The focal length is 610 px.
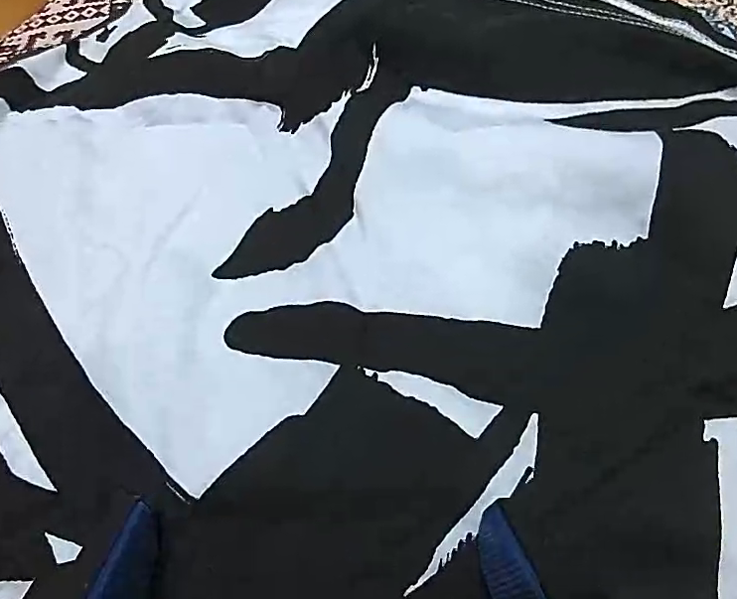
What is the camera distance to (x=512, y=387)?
0.392 feet

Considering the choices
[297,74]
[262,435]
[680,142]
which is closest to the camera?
[262,435]

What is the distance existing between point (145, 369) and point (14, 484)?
0.130ft

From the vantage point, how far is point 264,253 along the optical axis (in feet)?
0.473

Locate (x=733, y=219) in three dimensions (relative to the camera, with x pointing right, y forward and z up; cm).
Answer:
(8.9, 13.0, 2.2)

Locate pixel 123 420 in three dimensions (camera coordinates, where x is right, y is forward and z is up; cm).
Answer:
(-5.2, 12.1, -2.5)

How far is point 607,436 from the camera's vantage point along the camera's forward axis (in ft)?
0.367

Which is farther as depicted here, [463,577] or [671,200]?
[671,200]

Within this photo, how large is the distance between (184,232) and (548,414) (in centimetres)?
9.7

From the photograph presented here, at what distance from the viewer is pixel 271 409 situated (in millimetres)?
120

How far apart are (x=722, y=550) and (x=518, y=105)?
0.120 metres

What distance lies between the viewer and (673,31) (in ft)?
0.529

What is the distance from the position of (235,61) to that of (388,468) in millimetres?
146

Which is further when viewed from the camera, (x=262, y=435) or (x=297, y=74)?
(x=297, y=74)

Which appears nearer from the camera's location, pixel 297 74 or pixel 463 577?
pixel 463 577

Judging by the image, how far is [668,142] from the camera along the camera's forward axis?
143 millimetres

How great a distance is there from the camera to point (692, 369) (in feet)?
0.386

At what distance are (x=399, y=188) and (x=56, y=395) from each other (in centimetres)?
9.5

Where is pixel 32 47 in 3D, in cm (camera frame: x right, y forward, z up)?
(-23.3, 36.5, 18.8)

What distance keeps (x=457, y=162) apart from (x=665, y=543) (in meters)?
0.100

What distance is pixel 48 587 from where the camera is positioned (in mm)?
72

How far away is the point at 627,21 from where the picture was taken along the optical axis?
0.165 m

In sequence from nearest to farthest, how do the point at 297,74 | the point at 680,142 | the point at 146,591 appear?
1. the point at 146,591
2. the point at 680,142
3. the point at 297,74
